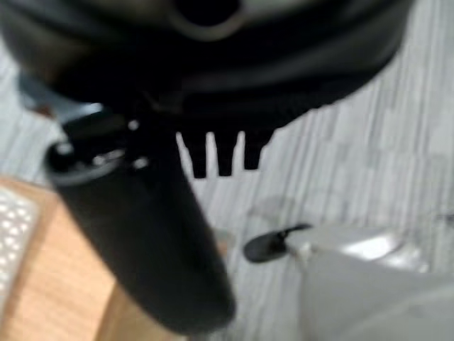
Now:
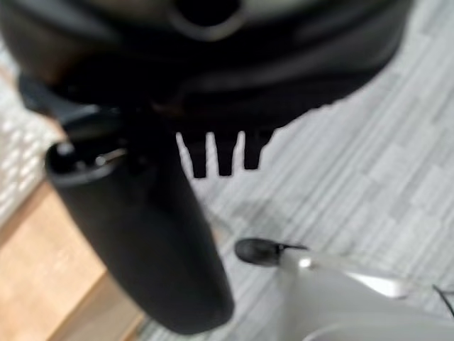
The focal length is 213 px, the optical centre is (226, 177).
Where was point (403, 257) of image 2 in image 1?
[394, 198]
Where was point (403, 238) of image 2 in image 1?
[386, 182]
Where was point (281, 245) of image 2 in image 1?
[281, 231]
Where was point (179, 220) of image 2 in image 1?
on the gripper
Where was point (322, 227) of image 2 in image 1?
[312, 201]
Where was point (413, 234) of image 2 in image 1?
[393, 175]
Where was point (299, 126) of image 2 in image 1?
hidden
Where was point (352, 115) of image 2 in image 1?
hidden
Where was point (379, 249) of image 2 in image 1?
[370, 200]
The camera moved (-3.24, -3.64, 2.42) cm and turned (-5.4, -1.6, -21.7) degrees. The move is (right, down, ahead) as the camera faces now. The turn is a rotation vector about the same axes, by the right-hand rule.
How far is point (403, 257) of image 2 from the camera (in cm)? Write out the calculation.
Same point in image 1: (394, 198)
Lens distortion: small
Corrected for the turn = (394, 198) rotated by (5.4, 1.6, 21.7) degrees = (384, 240)
Shift in x = 384 - 403 = -19 px
Pixels from centre = 384 - 226 = 158 px
Depth = (focal length * move right - pixels from centre * move ahead) / shift = (213 * (-3.24) - 158 * 2.42) / (-19) = (-690.12 - 382.36) / (-19) = -1072.48 / (-19) = 56.4 cm
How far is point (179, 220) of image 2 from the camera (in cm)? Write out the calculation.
Same point in image 1: it moves with the camera, so can't triangulate
Depth: about 6.6 cm
